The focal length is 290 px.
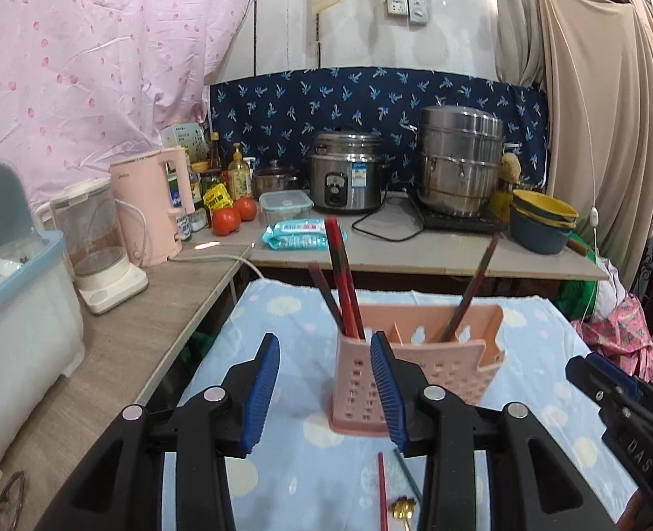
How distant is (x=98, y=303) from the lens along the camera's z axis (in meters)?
0.38

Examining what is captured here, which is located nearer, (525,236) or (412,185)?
(525,236)

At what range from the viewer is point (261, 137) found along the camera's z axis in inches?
43.58

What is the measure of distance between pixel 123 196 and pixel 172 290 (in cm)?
23.4

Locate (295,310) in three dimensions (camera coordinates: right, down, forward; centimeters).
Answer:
(-5.5, 8.0, 50.0)

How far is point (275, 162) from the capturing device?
104.4 centimetres

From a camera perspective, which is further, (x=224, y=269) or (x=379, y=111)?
(x=379, y=111)

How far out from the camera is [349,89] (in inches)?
37.53

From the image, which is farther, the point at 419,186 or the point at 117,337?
the point at 419,186

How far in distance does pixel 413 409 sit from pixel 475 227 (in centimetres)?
84.0

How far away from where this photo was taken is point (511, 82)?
87.7cm

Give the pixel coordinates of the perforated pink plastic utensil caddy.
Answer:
(416, 358)

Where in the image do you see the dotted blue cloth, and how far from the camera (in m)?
[314, 475], 0.245 m

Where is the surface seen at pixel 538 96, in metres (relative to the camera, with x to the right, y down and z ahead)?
(0.907, -0.720, 0.811)

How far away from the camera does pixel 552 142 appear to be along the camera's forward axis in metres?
0.81

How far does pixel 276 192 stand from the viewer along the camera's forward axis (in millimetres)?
926

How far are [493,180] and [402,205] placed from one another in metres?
0.38

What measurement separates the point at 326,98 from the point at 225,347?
38.45 inches

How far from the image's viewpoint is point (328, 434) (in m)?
0.29
